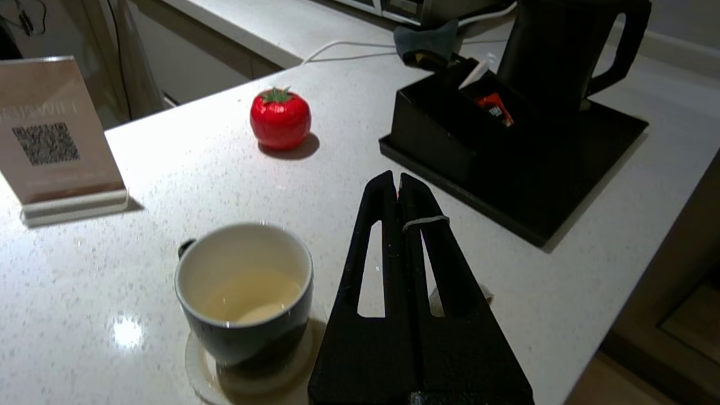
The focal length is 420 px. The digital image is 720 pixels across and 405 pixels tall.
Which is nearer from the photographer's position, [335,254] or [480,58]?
[335,254]

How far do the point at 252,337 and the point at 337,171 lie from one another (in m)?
0.288

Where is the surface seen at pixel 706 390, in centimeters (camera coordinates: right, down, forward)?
(91.5, 49.7, 108.1)

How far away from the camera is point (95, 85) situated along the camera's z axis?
62.65 inches

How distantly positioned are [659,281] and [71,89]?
1277 mm

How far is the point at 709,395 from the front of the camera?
1080 millimetres

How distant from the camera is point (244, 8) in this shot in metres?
0.917

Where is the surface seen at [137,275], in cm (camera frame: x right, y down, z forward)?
(-20.8, 6.8, 39.0)

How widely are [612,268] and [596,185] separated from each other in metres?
0.138

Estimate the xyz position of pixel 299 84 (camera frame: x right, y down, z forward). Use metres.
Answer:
(-0.097, -0.191, 0.679)

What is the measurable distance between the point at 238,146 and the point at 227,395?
324 millimetres

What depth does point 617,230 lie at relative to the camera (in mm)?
474

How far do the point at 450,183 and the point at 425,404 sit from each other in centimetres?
44.2

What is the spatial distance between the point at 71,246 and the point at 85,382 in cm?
15.2

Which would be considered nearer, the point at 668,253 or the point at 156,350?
the point at 156,350

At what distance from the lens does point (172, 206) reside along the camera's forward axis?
458 millimetres

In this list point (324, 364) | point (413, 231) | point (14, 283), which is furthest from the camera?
point (14, 283)

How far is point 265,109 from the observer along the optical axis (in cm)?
50.9

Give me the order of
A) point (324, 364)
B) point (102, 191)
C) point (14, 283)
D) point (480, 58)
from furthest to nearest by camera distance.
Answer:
point (480, 58) → point (102, 191) → point (14, 283) → point (324, 364)

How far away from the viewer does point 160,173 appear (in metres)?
0.498

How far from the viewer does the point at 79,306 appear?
1.187ft

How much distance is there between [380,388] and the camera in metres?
0.067

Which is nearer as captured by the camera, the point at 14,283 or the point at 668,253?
the point at 14,283
